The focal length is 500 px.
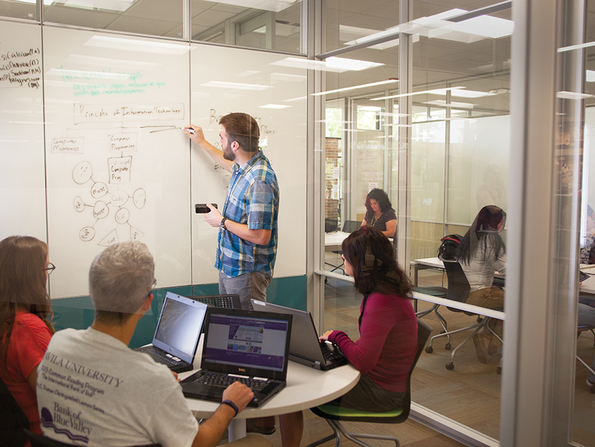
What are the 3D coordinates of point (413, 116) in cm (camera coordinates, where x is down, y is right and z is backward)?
(-70, 76, -328)

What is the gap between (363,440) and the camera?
2.71 m

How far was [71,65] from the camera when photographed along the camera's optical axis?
8.79 ft

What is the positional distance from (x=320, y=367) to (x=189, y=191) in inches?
59.7

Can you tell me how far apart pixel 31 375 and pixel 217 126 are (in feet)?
6.09

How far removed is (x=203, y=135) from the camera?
319cm

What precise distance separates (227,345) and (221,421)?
416mm

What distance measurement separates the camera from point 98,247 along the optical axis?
2.50m

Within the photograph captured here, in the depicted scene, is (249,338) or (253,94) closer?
(249,338)

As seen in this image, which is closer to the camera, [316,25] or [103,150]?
[103,150]

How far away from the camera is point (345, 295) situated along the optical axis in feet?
12.2

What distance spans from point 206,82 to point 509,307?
2222mm

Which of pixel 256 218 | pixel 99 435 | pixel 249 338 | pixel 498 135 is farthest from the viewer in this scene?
pixel 256 218

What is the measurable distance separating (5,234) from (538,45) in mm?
2766

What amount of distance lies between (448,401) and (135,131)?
8.31ft

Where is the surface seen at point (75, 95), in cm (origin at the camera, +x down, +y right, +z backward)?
(-68, -118, -269)

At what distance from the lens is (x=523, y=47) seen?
252 centimetres

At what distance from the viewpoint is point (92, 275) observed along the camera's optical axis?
1756mm

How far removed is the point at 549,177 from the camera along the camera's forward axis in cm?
244

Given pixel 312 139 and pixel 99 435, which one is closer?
pixel 99 435

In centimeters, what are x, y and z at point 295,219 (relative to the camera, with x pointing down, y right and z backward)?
(-3, -1, -363)

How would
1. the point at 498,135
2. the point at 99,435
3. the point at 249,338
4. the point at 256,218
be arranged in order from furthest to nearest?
the point at 256,218
the point at 498,135
the point at 249,338
the point at 99,435

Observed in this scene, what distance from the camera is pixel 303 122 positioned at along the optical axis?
3.63 meters
